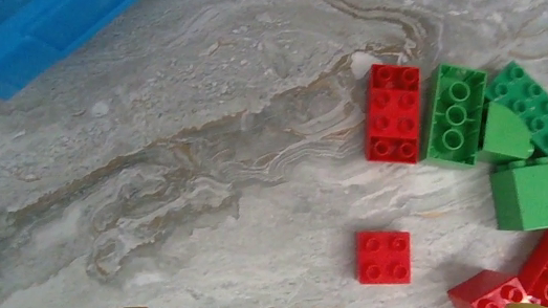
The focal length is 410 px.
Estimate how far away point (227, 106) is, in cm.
27.6
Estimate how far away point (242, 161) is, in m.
0.272
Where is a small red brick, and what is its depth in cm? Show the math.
Position in the image: (384, 258)
Edges: (355, 257), (411, 257)
Apparent size = 411 - 355 = 56 px
Real size ~ 3.4 cm
Depth = focal length * real size / apparent size = 410 * 3.4 / 56 = 24.9 cm
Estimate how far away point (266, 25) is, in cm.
28.4
